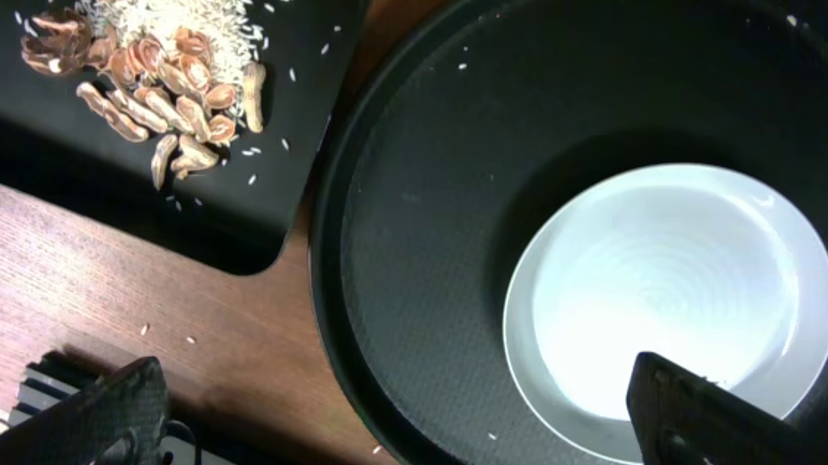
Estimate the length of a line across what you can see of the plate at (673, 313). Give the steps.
Physical size ≈ 19.4 cm
Opposite edges: (506, 360), (826, 254)
Size in pixels = √((826 - 506)² + (360 - 254)²) = 337 px
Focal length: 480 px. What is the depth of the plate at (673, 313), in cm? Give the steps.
Distance from the camera = focal length × physical size / size in pixels = 480 × 19.4 / 337 = 27.6 cm
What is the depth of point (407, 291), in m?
0.303
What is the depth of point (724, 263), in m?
0.287
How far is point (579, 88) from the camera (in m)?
0.274
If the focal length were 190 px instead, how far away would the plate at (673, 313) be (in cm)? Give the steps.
Distance from the camera = focal length × physical size / size in pixels = 190 × 19.4 / 337 = 10.9 cm
